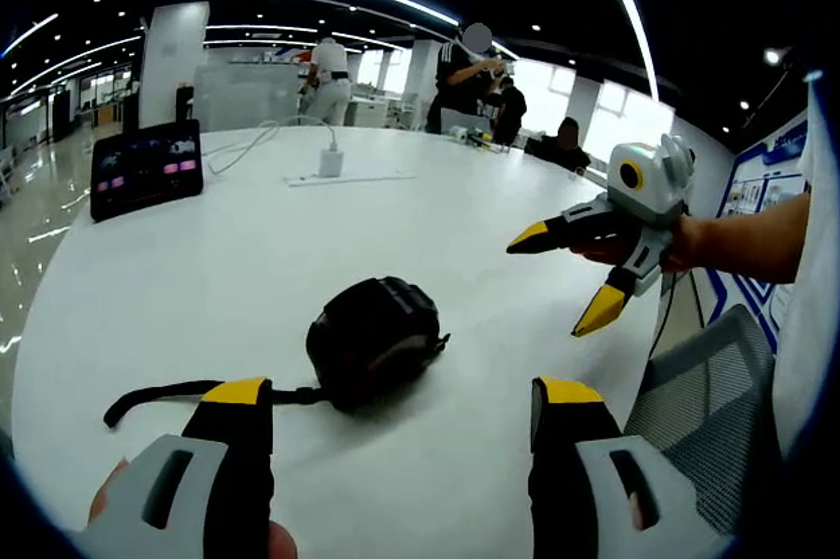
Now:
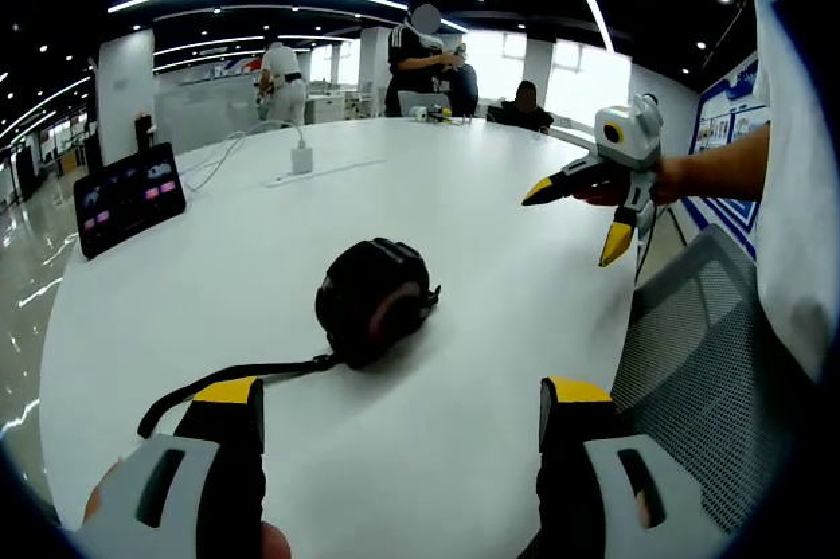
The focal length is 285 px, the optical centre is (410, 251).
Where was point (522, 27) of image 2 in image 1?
[572, 63]
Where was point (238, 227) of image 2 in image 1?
[250, 223]
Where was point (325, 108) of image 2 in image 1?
[367, 112]
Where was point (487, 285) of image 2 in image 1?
[499, 337]
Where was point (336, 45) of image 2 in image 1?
[388, 51]
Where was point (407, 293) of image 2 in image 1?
[412, 346]
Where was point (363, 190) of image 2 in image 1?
[388, 206]
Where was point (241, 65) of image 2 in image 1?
[291, 54]
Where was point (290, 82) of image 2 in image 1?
[337, 80]
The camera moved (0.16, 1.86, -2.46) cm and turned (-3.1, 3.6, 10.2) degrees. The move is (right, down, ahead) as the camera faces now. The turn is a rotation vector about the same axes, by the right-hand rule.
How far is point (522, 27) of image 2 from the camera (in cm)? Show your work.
Same point in image 1: (572, 63)
Lens distortion: too large to triangulate
Depth ≈ 380.6 cm
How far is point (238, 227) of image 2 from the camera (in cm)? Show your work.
Same point in image 1: (250, 223)
Lens distortion: too large to triangulate
Depth ≈ 35.1 cm
